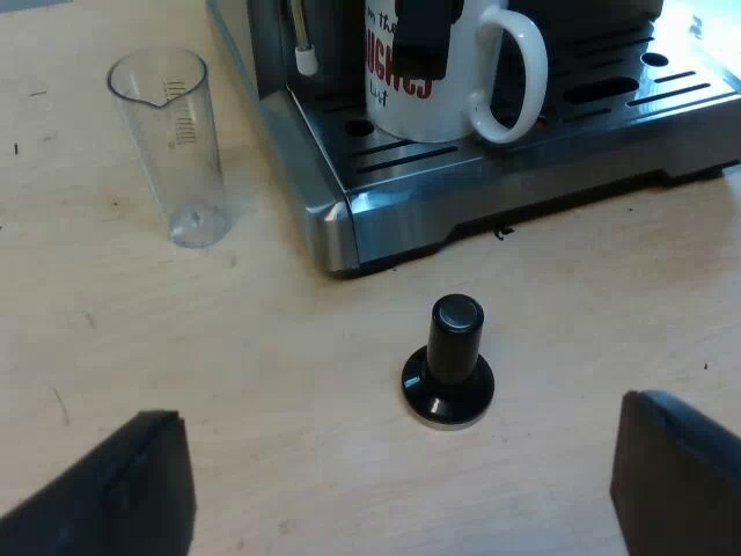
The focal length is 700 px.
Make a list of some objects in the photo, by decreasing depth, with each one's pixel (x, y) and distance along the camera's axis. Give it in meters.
silver espresso machine: [635, 89], 0.469 m
white mug: [452, 108], 0.408 m
clear plastic measuring cup: [162, 95], 0.404 m
black coffee tamper: [447, 381], 0.355 m

